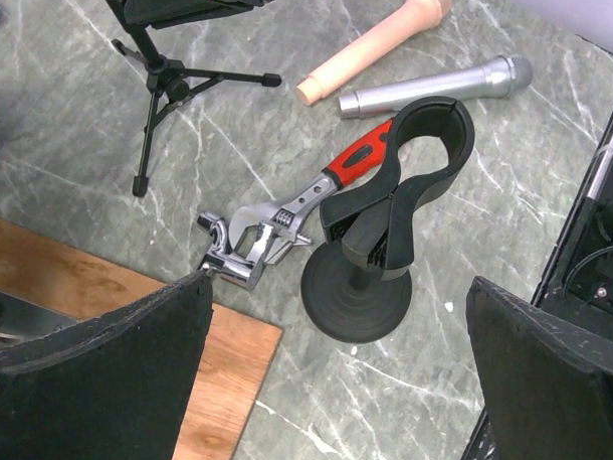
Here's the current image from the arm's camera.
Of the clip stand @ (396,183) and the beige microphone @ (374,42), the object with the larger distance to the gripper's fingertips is the beige microphone.
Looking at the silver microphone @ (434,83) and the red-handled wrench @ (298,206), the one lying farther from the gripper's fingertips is the silver microphone.
